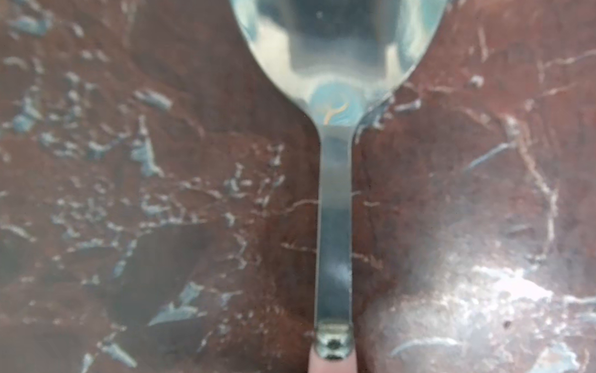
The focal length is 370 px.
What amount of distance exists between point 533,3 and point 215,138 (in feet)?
0.208

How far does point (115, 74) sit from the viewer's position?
0.074 meters

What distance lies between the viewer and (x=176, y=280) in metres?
0.088

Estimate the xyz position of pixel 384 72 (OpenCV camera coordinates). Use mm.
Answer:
(16, -19, 65)

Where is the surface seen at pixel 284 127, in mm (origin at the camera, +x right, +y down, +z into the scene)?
(-2, -11, 74)

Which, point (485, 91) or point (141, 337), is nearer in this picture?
point (485, 91)

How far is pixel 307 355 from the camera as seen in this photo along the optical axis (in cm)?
9.2

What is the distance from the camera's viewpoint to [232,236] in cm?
8.3

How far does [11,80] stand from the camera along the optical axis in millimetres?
77

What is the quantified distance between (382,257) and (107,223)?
61 mm

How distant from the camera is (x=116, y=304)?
92 millimetres

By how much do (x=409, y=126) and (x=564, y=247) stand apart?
1.72 inches

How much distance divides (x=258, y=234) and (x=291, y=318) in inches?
0.86

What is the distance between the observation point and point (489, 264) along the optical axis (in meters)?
0.079

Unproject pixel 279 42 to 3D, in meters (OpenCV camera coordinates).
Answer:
(-0.003, -0.023, 0.065)

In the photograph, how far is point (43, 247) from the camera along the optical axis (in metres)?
0.089

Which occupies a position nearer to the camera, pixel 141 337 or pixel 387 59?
pixel 387 59

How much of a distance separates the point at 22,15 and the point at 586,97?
106mm

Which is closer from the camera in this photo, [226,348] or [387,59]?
[387,59]

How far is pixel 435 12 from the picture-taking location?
6.2 centimetres

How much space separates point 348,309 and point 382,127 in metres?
0.037
